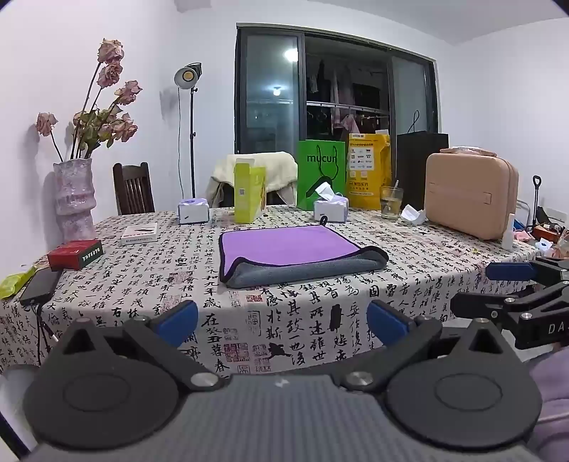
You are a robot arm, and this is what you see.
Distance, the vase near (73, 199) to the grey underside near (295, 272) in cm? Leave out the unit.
62.2
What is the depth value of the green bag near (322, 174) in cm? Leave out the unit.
99.4
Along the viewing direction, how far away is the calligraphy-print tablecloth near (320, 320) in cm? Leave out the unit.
37.6
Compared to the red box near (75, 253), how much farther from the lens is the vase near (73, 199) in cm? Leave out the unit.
11.9
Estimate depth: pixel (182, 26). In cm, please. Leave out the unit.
179.2
